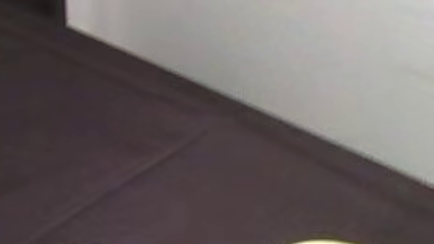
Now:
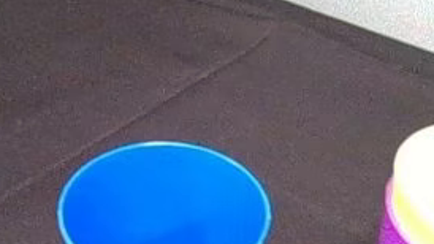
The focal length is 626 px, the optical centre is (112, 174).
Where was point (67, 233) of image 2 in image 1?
out of view
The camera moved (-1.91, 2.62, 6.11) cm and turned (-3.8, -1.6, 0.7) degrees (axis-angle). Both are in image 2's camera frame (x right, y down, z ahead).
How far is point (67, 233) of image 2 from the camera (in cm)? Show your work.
In image 1: out of view, so can't triangulate
Estimated depth ≈ 18.6 cm
